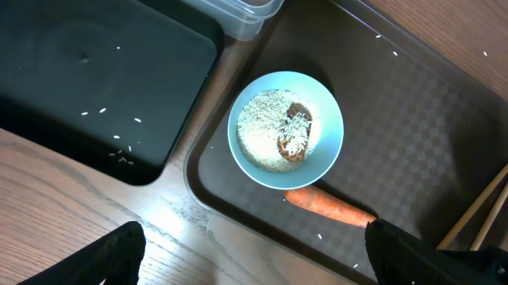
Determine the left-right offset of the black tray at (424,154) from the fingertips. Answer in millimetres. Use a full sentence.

In the left-right direction, the black tray at (424,154) is displaced from the claw by 220 mm to the right.

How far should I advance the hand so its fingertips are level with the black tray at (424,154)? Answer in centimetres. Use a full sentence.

The approach depth from the fingertips to the black tray at (424,154) is about 22.3 cm.

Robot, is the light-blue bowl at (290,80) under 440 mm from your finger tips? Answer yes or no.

yes

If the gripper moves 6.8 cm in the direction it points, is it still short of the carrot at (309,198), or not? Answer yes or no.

yes

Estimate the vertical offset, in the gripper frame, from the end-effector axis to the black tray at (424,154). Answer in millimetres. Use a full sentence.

The up/down offset of the black tray at (424,154) from the tool axis, in the gripper's own frame, is 88 mm down.

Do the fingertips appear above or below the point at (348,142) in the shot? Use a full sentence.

In the shot, the fingertips are below the point at (348,142).

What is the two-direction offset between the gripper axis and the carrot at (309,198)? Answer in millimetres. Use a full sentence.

To center the carrot at (309,198) on the tool axis, the gripper moves 60 mm to the right and 109 mm down.

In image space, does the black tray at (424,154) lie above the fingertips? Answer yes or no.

Yes.

